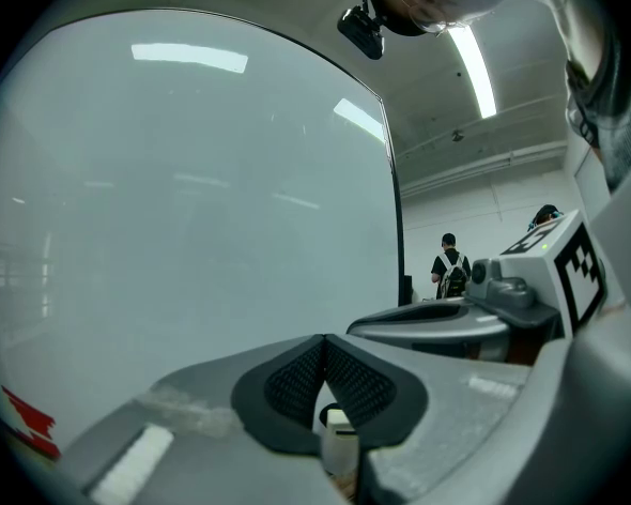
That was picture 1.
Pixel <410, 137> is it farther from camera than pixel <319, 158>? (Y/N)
Y
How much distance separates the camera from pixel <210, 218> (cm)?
14.6 centimeters
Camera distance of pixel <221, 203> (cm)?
15.2 centimeters
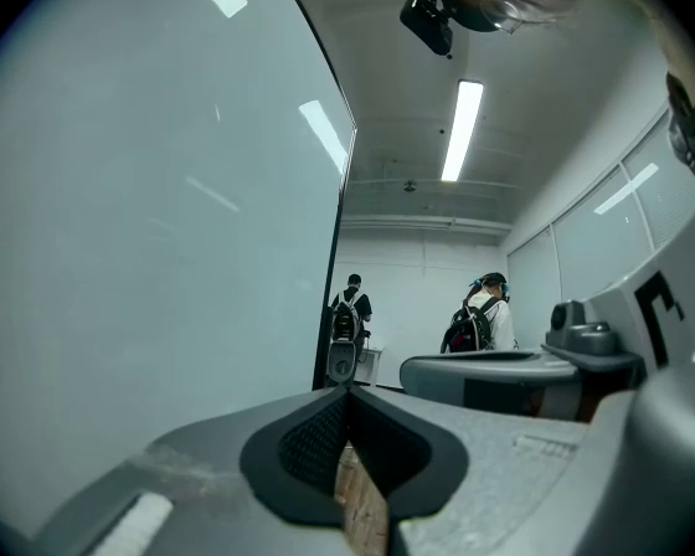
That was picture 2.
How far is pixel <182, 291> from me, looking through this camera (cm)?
16.1 centimeters
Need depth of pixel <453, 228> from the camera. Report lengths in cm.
297.2 centimeters
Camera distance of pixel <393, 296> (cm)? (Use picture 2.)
320.7 centimeters
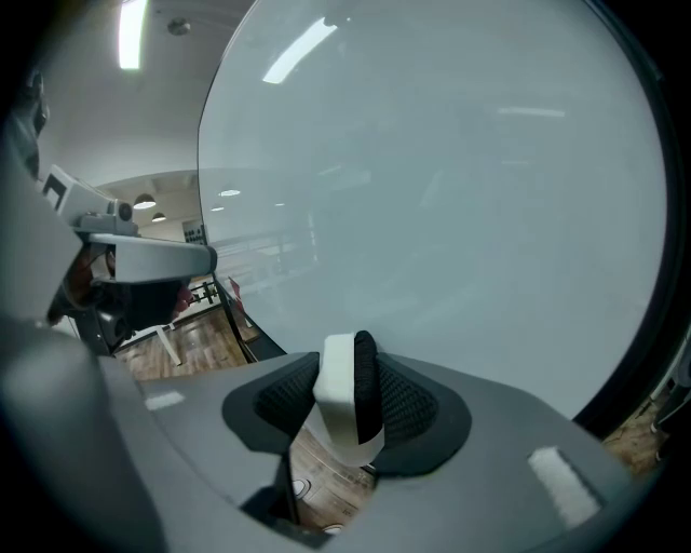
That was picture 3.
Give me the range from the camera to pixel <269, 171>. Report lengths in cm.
16.4 centimeters
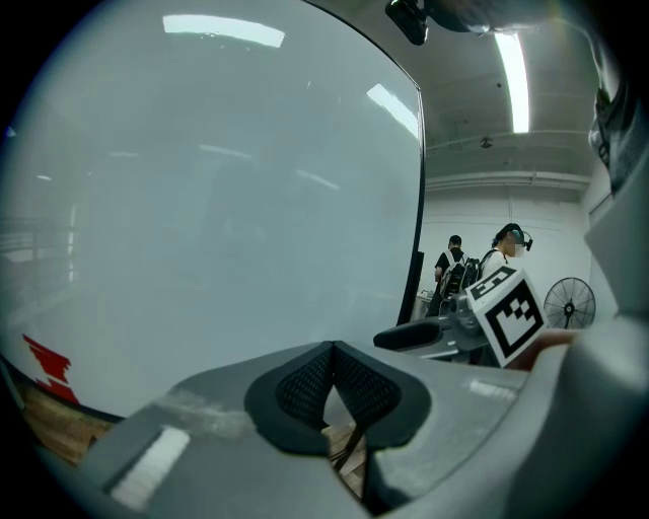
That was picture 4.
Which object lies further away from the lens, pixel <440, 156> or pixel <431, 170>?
Pixel <431, 170>
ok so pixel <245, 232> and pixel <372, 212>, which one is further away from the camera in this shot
Pixel <372, 212>
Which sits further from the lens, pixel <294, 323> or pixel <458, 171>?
Pixel <458, 171>
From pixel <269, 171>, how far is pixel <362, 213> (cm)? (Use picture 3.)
14.4 centimeters
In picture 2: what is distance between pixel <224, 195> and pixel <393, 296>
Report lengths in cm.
317.6 centimeters
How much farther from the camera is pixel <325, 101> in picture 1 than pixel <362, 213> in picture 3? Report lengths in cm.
12.1 centimeters
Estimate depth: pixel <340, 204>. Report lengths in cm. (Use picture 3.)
11.4 centimeters
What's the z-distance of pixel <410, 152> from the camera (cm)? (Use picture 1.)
256.4 centimeters
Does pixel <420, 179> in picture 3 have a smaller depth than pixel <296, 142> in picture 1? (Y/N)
Y
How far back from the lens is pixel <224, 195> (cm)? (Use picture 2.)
20.6 centimeters
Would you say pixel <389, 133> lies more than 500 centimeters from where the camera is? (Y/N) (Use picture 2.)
N
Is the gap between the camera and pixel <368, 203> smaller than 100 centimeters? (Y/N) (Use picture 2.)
N
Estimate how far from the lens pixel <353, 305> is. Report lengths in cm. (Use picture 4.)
23.9 centimeters
